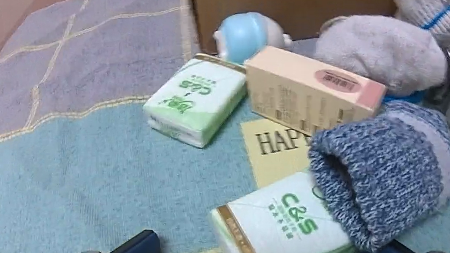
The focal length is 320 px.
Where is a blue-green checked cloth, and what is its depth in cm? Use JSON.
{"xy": [50, 135], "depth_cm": 20.0}
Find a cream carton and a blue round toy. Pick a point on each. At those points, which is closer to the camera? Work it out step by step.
Cream carton: at (311, 87), depth: about 16.5 cm
Blue round toy: at (243, 35), depth: about 20.6 cm
Compare the depths: 16.5 < 20.6
Answer: cream carton
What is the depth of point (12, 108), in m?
0.224
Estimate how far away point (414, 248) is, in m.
0.145
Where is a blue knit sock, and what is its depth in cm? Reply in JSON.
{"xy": [380, 178], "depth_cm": 11.8}
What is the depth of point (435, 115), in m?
0.143
